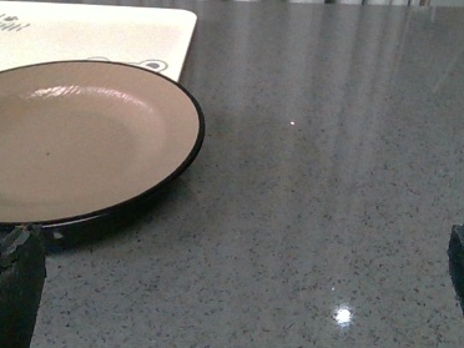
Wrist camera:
- Quick one: depth of the plate at column 50, row 145 (cm)? No need to be exact.
= 40
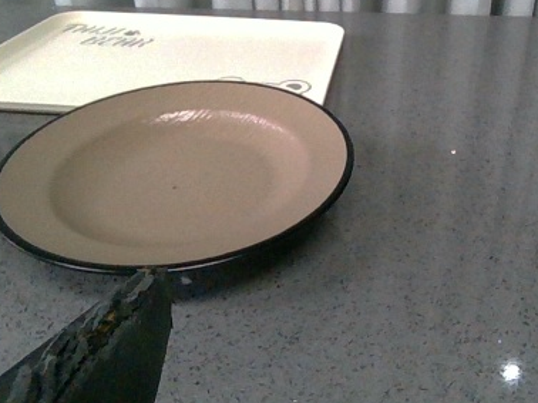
- Quick one: depth of the plate at column 177, row 177 (cm)? No need to be exact.
= 40
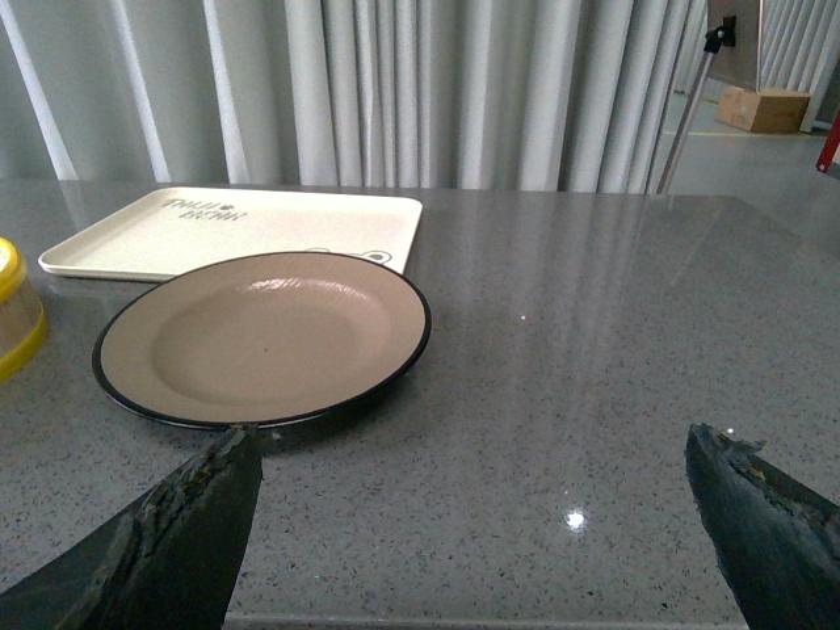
- Quick one: depth of the plate at column 267, row 340 (cm)? No need to be exact.
= 40
